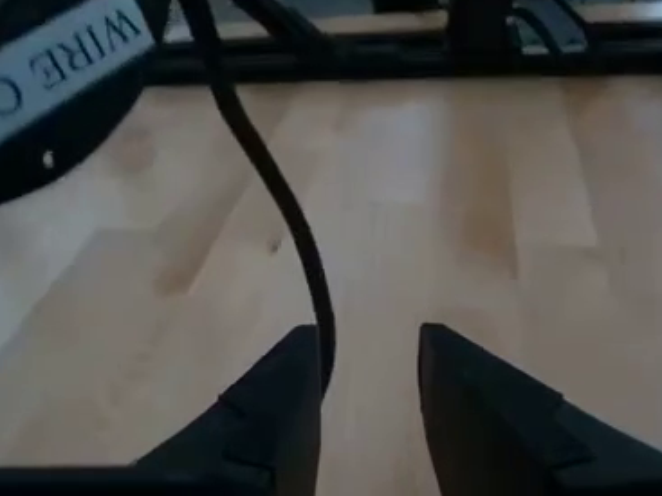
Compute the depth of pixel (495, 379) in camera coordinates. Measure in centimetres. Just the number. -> 8.0
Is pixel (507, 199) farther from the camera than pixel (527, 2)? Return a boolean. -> false
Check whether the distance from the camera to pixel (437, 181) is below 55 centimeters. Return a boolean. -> true
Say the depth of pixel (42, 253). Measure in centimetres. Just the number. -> 35.6
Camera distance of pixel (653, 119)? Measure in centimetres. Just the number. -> 41.3
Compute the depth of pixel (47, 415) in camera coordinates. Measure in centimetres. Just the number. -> 25.6
